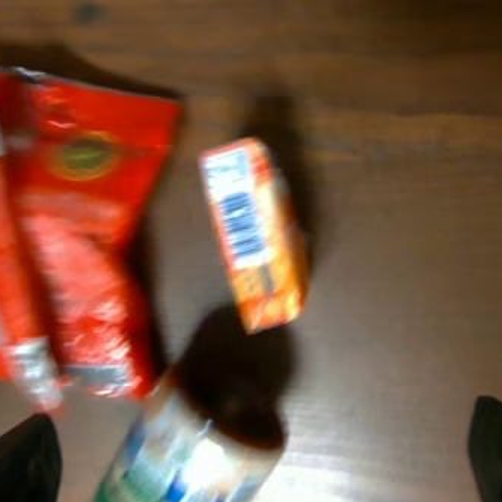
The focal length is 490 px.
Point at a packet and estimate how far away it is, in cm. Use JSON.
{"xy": [247, 195], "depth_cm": 19.2}
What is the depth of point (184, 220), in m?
0.25
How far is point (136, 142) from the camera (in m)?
0.23
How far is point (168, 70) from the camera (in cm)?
23.9
